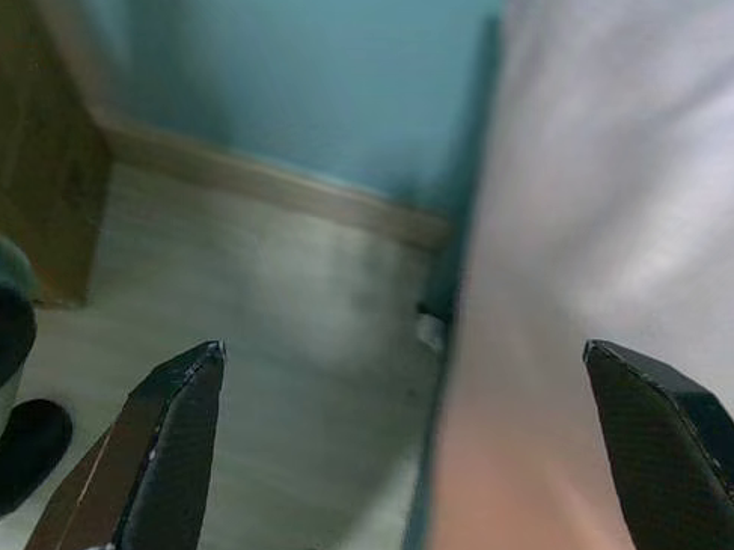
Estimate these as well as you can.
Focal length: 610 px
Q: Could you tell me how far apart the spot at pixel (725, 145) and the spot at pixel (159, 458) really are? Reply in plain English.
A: My estimate is 16.0 cm.
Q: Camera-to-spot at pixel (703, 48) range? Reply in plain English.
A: Depth: 18.4 cm.
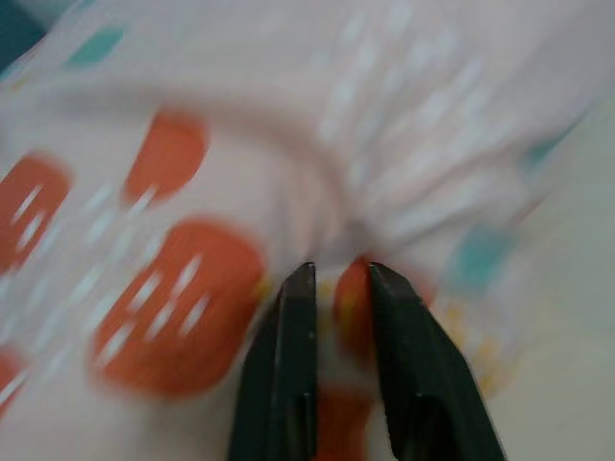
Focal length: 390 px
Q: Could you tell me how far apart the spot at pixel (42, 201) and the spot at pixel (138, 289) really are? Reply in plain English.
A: My estimate is 4.5 cm.
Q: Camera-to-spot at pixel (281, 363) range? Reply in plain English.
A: Depth: 7.1 cm.
